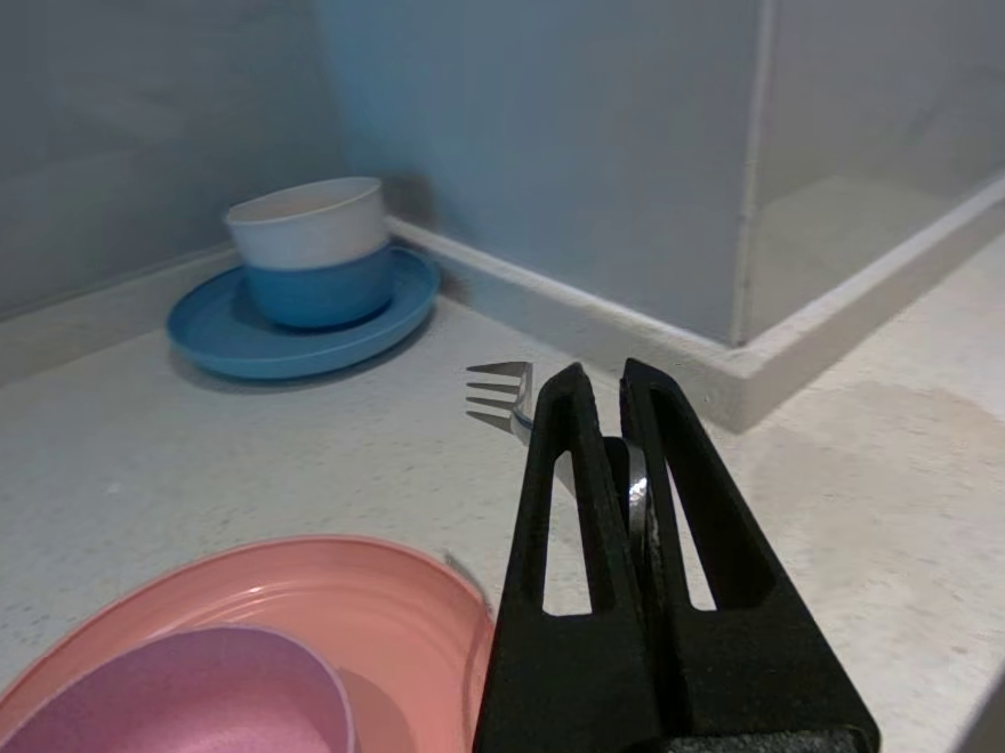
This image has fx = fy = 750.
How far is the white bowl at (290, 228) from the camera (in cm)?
54.3
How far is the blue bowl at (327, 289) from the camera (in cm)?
56.5
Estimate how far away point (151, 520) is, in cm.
41.7
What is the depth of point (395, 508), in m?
0.416
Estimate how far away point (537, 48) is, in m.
0.473
